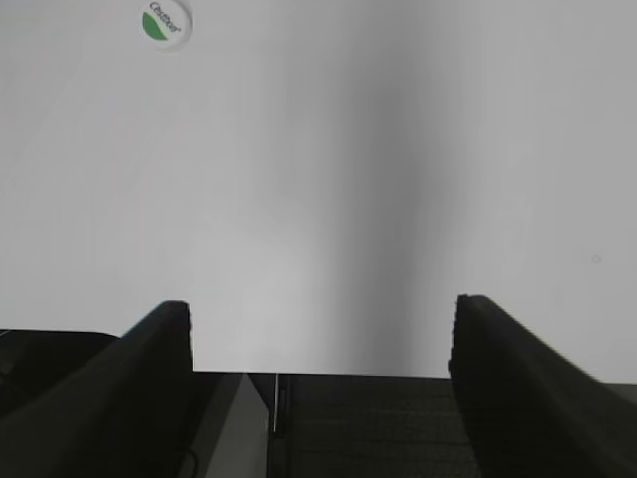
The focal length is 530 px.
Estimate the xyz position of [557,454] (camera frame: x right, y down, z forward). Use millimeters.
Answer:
(33, 29, 73)

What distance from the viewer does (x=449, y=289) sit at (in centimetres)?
34.4

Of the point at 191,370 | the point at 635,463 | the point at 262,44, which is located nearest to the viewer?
the point at 635,463

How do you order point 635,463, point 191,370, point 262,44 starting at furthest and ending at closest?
point 262,44
point 191,370
point 635,463

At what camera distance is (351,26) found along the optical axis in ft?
1.065

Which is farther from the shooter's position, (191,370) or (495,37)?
(495,37)

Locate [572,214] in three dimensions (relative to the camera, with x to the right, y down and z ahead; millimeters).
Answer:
(163, -16, 339)

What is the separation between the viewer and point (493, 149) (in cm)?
33.4

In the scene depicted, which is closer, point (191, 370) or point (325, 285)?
point (191, 370)

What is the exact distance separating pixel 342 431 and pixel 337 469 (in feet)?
0.247

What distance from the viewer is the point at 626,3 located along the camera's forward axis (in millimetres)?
325

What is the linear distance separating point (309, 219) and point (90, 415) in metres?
0.265

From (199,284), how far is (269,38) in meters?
0.159

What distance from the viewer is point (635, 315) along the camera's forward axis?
0.347 m

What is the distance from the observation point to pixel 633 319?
1.138 feet

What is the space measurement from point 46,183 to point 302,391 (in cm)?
75.0

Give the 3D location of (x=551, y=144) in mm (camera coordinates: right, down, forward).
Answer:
(148, -60, 334)

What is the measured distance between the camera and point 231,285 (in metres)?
0.342

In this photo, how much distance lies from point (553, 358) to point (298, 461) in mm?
1011

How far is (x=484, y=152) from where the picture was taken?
33.4 cm

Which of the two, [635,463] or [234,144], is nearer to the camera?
[635,463]

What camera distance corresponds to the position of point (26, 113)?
0.329 meters

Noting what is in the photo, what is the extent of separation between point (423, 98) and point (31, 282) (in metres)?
0.271
